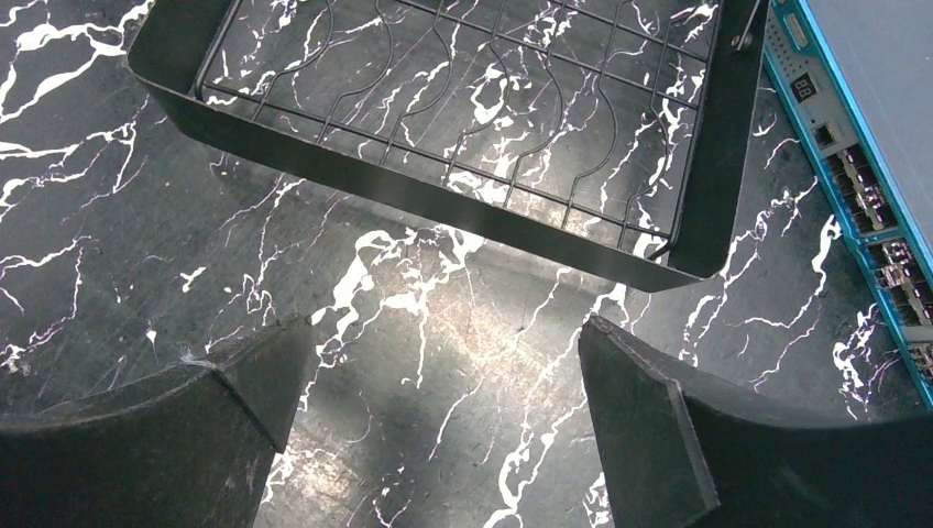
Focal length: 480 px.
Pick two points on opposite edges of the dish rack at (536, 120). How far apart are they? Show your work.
Physical size ≈ 27.8 cm
Edges: (211, 145), (746, 145)
Size in pixels = 746 − 211 = 535 px
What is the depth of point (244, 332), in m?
0.253
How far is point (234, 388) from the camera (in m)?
0.100
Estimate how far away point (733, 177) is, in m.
0.249
